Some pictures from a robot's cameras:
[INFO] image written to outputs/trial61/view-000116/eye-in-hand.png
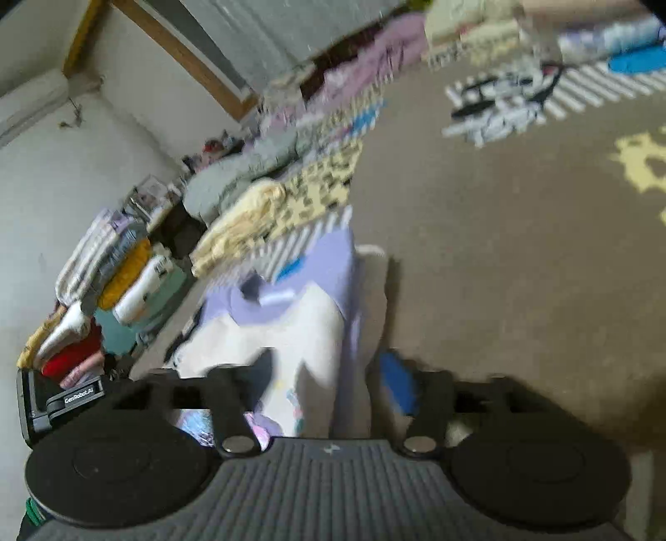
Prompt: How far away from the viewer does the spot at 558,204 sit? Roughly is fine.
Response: approx. 15 cm

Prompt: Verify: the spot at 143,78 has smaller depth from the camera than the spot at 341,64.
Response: no

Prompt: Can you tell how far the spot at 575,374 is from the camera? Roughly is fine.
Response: approx. 10 cm

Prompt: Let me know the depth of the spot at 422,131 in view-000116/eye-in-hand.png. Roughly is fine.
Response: approx. 38 cm

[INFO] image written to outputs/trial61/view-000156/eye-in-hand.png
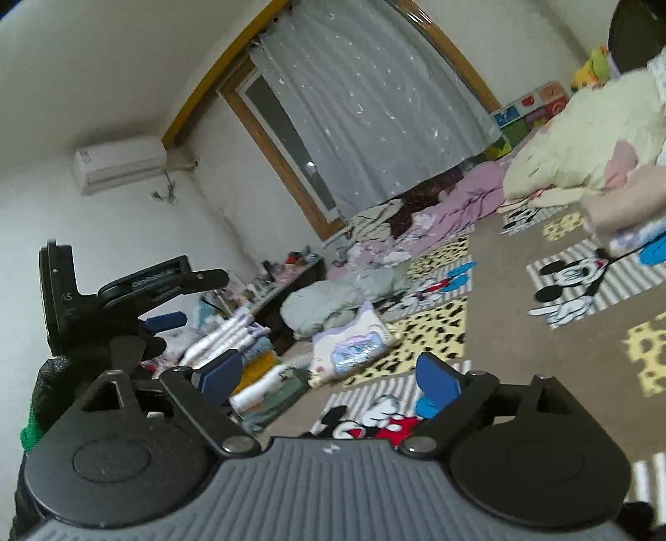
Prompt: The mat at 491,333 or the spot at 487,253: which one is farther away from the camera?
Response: the spot at 487,253

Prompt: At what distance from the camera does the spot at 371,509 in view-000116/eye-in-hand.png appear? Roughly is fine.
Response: approx. 4 cm

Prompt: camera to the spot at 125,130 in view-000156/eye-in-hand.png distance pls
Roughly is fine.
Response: approx. 190 cm

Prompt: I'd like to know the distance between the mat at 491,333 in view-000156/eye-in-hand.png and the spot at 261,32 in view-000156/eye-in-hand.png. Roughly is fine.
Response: approx. 231 cm

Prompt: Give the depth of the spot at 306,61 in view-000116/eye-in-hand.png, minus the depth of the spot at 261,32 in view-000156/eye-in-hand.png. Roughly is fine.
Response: -31 cm

